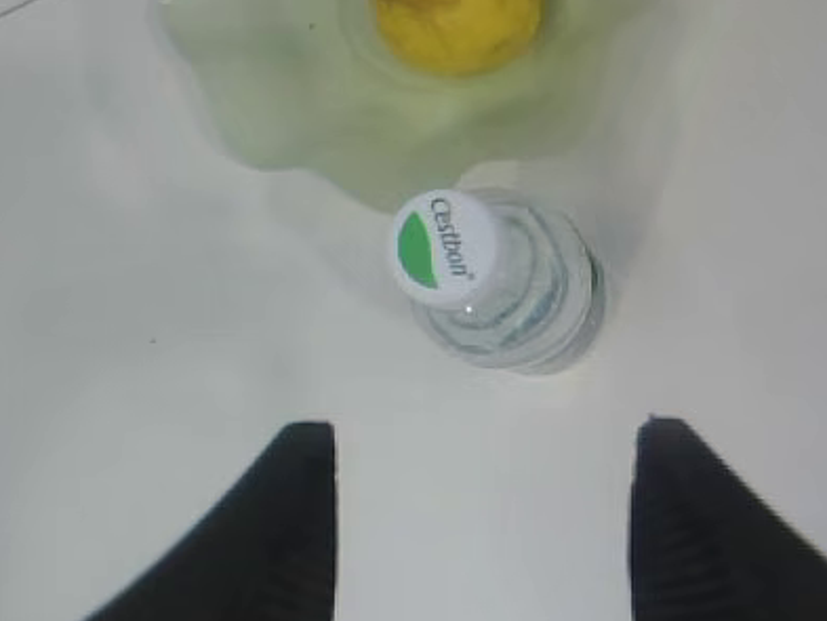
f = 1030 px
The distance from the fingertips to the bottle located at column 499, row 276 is 15.2 centimeters.
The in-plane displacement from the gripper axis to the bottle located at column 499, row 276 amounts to 0.7 centimeters right and 3.8 centimeters down.
